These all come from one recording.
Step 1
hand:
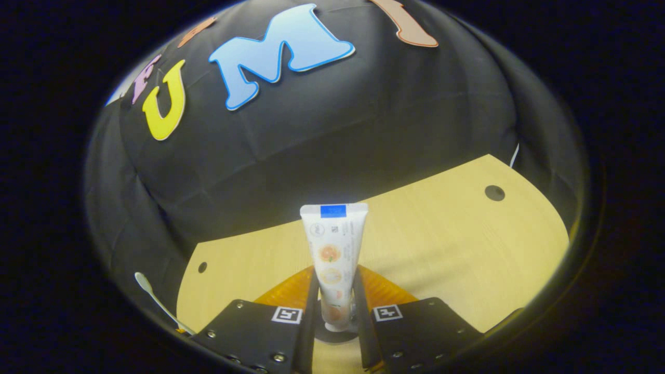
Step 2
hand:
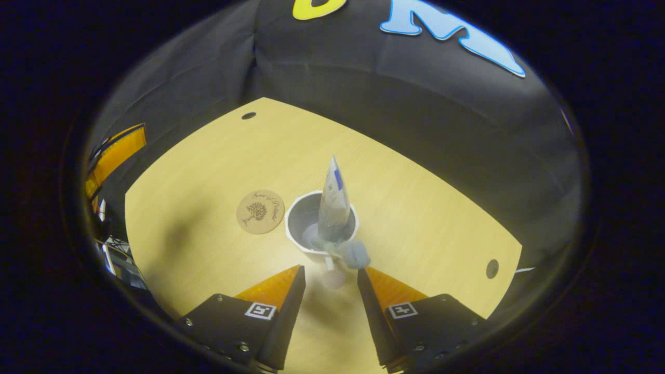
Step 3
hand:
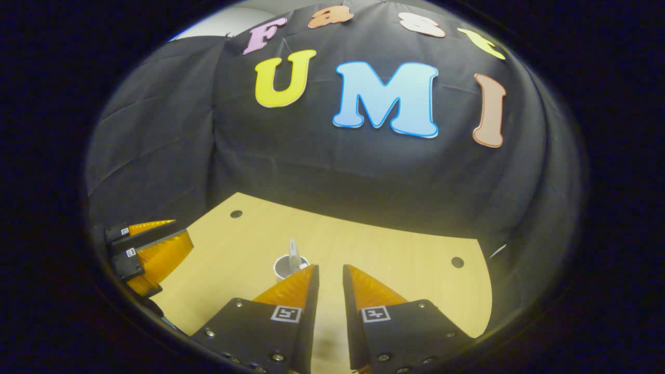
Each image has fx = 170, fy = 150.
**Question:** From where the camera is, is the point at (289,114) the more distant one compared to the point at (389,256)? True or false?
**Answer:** true

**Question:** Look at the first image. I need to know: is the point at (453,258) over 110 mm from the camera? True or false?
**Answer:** true

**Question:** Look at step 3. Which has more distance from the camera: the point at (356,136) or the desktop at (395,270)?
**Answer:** I'd go with the point at (356,136).

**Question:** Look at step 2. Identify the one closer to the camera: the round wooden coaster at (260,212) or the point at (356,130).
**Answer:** The round wooden coaster at (260,212).

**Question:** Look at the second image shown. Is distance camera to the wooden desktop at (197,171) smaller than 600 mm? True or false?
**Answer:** true

